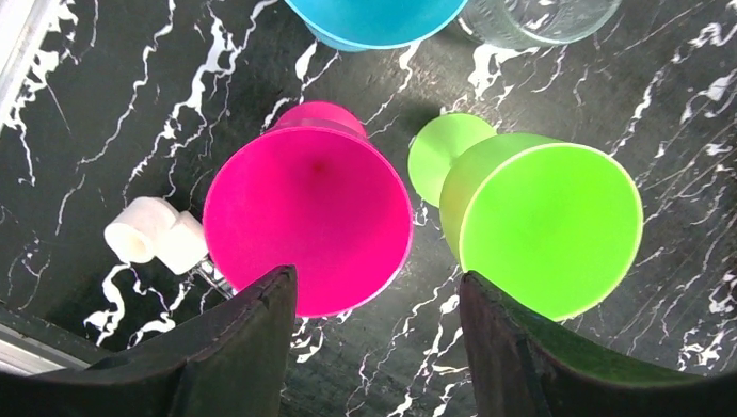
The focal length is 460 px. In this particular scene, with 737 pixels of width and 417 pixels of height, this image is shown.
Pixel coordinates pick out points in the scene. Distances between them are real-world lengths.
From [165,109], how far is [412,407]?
325 millimetres

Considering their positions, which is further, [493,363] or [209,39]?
[209,39]

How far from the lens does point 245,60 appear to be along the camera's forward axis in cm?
32.4

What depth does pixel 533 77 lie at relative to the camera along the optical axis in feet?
1.12

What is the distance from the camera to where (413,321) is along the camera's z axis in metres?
0.39

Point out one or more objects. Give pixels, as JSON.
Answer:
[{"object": "upright pink plastic goblet", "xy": [307, 209]}]

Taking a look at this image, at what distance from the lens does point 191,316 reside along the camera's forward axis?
0.38 m

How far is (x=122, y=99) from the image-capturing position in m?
0.33

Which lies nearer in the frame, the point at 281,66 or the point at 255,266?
the point at 255,266

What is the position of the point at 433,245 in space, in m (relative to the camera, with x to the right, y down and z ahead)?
(0.053, 0.030, 0.373)

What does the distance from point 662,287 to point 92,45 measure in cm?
49.2

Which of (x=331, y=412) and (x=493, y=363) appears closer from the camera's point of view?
(x=493, y=363)

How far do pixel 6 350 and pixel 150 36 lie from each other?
0.917 feet

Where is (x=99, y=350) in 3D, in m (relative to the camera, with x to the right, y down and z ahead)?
(-0.221, 0.117, 0.380)

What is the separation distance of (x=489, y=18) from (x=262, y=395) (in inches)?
8.90

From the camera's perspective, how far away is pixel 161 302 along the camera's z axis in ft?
1.22

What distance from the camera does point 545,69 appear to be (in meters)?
0.34

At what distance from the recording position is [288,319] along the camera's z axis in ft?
0.48
